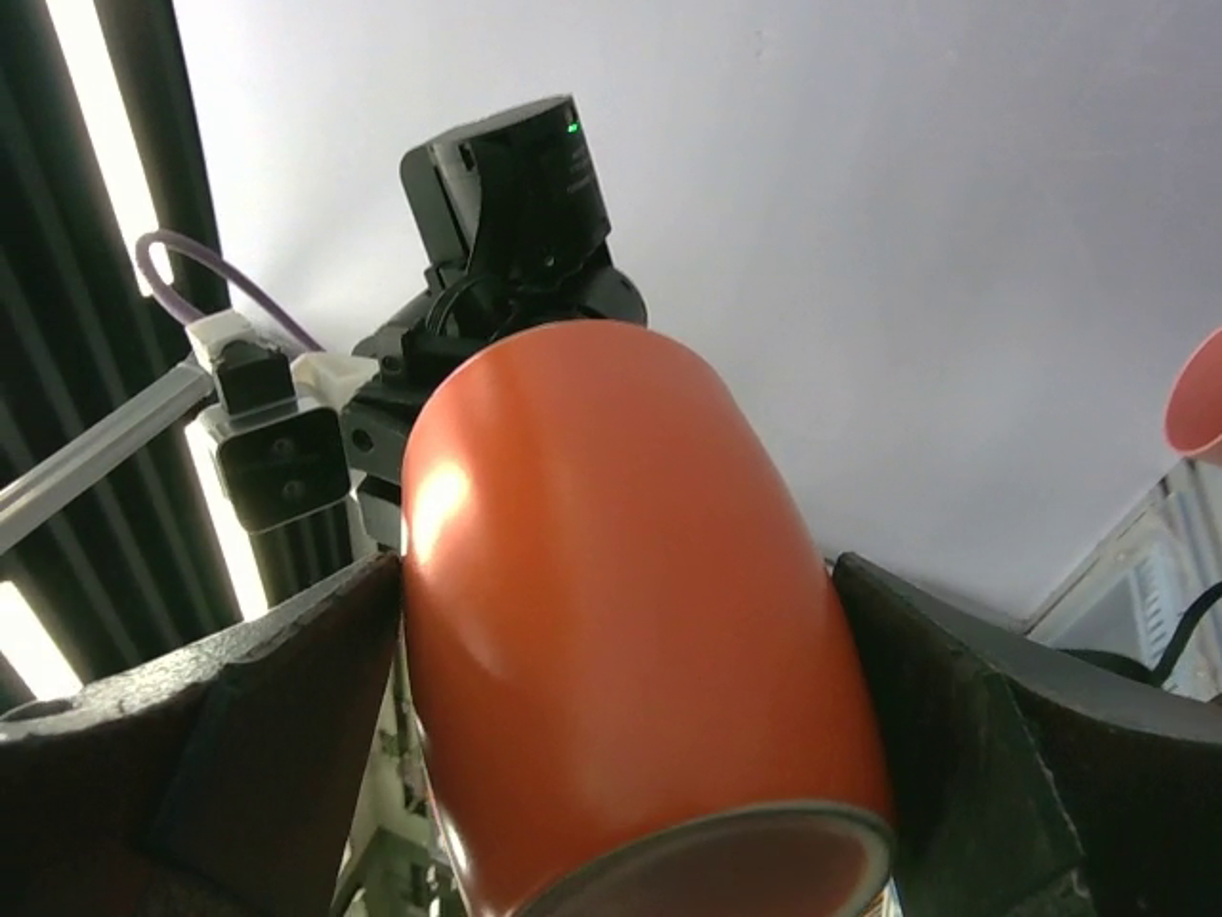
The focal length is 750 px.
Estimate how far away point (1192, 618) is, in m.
0.474
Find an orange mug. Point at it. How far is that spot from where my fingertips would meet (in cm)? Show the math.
Where the fingertips would meet: at (609, 564), depth ≈ 14.9 cm
Orange mug: at (646, 717), depth ≈ 9.2 cm
Forward = object depth − fingertip depth = 9.2 − 14.9 = -5.7 cm
Right of the fingertips ≈ 0.5 cm
Down from the fingertips ≈ 1.2 cm
Distance = √(forward² + right² + down²) = √((-5.7)² + 0.5² + 1.2²) = 5.8 cm
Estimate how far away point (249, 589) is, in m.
2.772
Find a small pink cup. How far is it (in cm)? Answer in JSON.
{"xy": [1194, 405], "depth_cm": 41.8}
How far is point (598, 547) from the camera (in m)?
0.109
